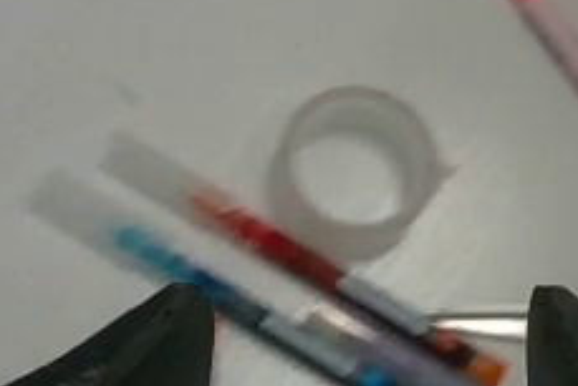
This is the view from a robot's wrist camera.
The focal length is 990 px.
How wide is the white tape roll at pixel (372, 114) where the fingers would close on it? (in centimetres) Probably around 4.9 centimetres.
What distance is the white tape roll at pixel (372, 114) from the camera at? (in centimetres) About 31.9 centimetres from the camera.
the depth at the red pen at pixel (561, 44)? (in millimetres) Somewhere near 345 millimetres.
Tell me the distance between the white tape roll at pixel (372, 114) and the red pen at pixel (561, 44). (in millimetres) ~75 millimetres
